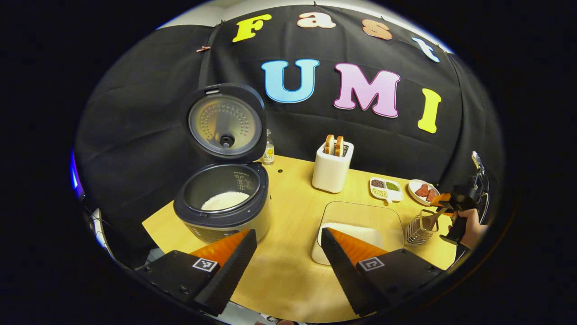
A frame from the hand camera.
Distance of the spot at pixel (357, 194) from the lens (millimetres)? approx. 516 millimetres
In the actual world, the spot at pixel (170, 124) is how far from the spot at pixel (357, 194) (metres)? approx. 1.125 metres
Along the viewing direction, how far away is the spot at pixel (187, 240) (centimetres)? approx. 29.1 centimetres
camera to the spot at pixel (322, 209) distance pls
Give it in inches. approx. 17.9 inches
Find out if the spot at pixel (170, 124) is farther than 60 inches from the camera no
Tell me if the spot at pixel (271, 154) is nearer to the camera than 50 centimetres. no
